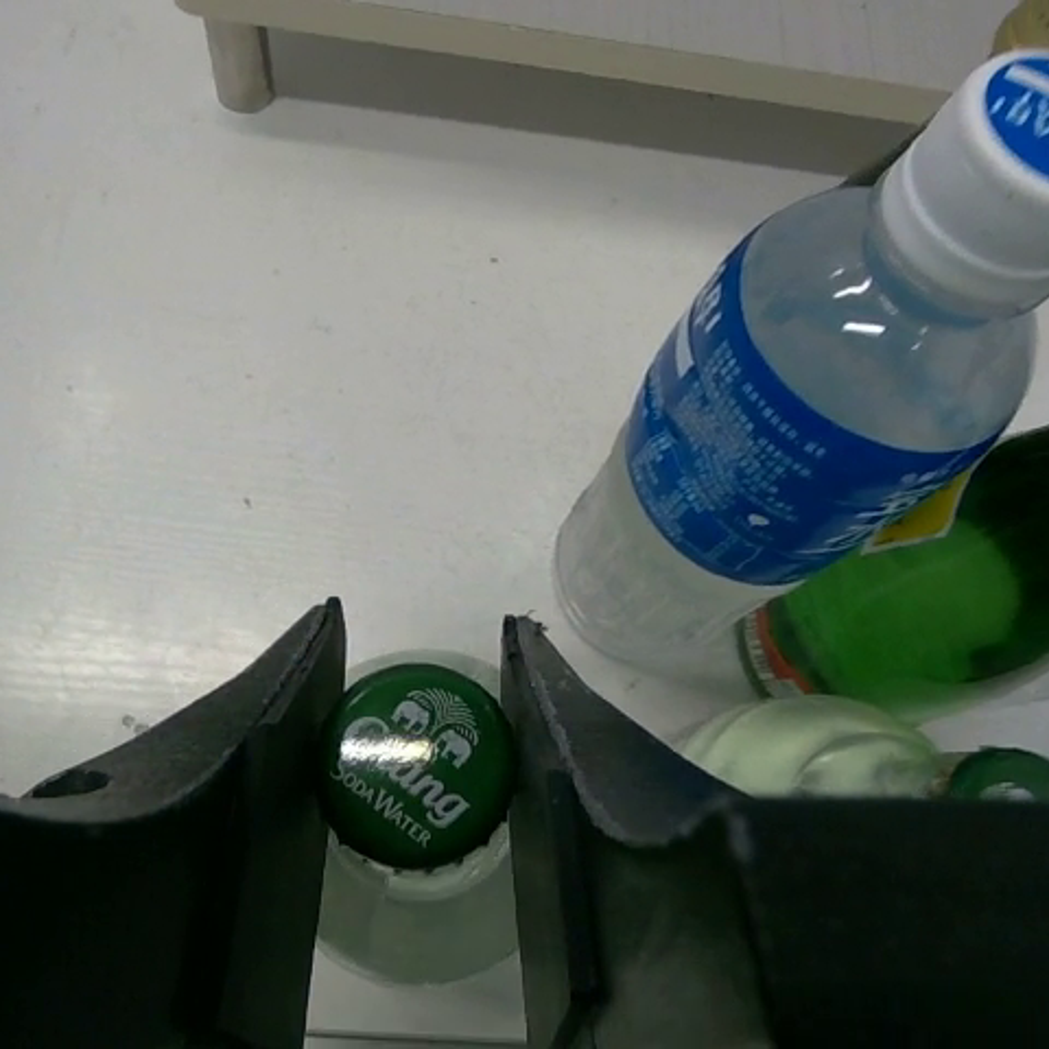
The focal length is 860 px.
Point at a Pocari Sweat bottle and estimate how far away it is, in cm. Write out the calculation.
Location: (844, 370)
Edge pixels: (757, 228), (946, 479)
Apparent size = sqrt((946 - 757)^2 + (479 - 228)^2) = 314 px
Real size ≈ 5.9 cm
Depth = focal length * real size / apparent size = 860 * 5.9 / 314 = 16.2 cm
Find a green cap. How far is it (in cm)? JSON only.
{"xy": [995, 774], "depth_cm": 12.5}
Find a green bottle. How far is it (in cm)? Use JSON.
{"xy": [975, 591], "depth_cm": 19.7}
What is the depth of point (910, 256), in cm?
13.2
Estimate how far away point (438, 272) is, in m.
0.347
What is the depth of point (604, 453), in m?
0.325
